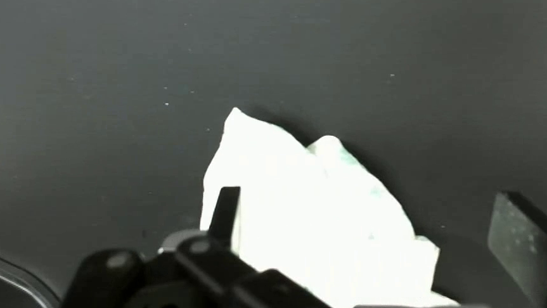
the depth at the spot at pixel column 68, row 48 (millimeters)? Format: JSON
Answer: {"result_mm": 388}
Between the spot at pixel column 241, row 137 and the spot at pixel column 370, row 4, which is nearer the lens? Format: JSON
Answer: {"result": "spot at pixel column 370, row 4"}
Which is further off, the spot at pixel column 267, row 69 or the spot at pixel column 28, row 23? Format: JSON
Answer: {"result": "spot at pixel column 28, row 23"}
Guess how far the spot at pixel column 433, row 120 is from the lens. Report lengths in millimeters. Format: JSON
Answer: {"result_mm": 285}
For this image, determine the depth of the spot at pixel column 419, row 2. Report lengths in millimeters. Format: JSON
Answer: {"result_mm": 259}
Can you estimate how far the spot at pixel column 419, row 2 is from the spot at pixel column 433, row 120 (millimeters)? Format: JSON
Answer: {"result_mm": 71}
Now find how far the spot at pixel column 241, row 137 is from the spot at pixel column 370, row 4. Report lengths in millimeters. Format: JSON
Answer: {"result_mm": 119}
